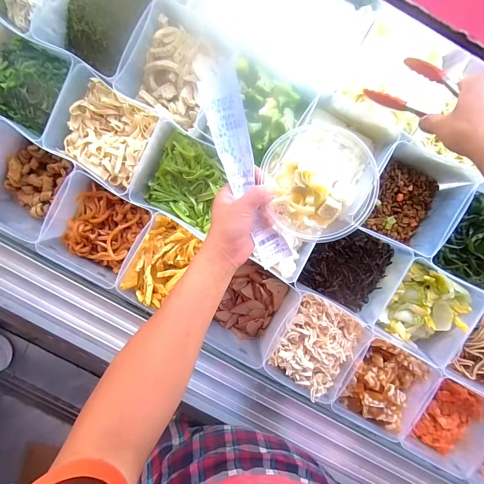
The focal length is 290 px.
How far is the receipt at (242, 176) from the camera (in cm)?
41.9
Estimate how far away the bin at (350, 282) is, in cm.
61.7
